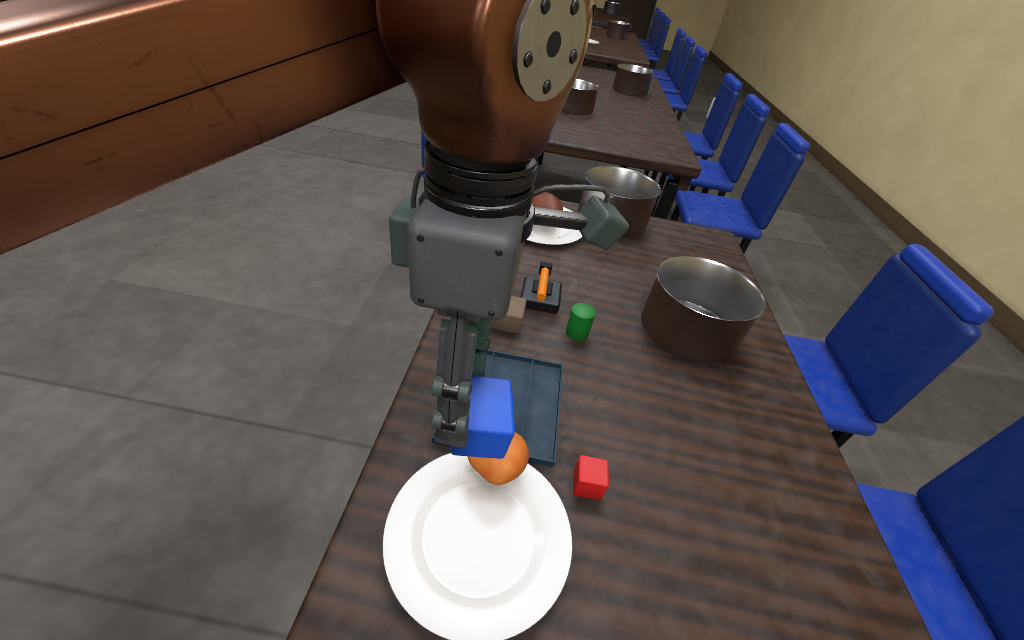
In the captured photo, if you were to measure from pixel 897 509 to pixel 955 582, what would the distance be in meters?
0.17

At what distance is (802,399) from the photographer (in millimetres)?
981

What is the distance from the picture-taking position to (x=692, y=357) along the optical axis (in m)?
1.02

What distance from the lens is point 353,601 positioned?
589mm

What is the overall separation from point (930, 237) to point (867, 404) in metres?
3.09

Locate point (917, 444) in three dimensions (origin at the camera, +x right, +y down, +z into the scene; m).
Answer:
(1.829, 0.562, 1.993)

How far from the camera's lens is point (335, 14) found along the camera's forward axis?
7.63 inches

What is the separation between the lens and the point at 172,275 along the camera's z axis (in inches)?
87.77

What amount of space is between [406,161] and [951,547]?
12.179ft

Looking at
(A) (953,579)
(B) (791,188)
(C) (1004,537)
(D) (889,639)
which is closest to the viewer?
(D) (889,639)

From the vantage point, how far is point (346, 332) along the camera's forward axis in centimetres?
207.9

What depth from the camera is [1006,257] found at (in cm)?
285.5

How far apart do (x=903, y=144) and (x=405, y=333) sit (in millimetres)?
4618

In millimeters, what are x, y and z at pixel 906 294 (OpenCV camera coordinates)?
(1187, -77, 1330)

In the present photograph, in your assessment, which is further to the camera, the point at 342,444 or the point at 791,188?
the point at 791,188

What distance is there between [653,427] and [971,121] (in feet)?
14.09

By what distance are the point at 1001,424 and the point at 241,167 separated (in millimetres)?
4756

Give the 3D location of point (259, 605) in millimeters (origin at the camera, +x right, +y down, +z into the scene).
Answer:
(-707, 799, 1237)

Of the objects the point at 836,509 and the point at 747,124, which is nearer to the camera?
the point at 836,509

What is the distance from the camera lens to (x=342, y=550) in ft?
2.08

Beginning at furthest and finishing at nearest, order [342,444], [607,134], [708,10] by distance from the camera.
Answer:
[708,10] > [607,134] > [342,444]

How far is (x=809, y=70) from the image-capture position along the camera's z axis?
5.66 meters

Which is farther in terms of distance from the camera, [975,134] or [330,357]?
[975,134]
